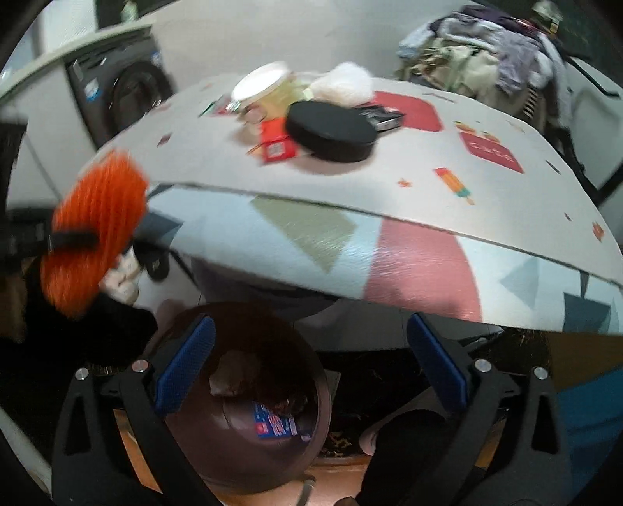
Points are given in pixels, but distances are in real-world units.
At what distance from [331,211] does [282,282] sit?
0.207ft

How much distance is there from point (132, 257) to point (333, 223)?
0.935 m

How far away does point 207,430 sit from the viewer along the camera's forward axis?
32.0cm

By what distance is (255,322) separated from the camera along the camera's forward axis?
0.322 metres

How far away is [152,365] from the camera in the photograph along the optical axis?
0.213 ft

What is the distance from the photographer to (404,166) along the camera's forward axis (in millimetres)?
205

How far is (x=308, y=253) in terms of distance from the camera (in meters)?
0.159

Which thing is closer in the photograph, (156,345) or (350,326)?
(156,345)

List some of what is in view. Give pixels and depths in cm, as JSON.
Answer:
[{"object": "blue printed wrapper", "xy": [275, 422], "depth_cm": 37.2}, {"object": "dark brown round plastic bin", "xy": [249, 409], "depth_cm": 38.7}]

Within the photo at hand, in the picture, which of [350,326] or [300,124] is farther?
[350,326]

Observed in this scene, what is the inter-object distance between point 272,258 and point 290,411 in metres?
0.350

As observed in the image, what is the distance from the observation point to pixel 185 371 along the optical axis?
0.075 metres

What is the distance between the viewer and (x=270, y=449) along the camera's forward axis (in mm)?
331

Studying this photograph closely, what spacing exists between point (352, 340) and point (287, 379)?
261 mm

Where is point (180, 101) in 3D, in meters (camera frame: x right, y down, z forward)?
(-0.312, -0.353, 0.426)

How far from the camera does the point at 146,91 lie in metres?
0.812

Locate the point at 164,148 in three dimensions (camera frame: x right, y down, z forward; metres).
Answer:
(-0.206, -0.142, 0.269)

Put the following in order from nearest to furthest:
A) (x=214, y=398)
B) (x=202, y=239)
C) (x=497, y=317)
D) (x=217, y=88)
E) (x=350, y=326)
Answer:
(x=497, y=317)
(x=202, y=239)
(x=214, y=398)
(x=217, y=88)
(x=350, y=326)
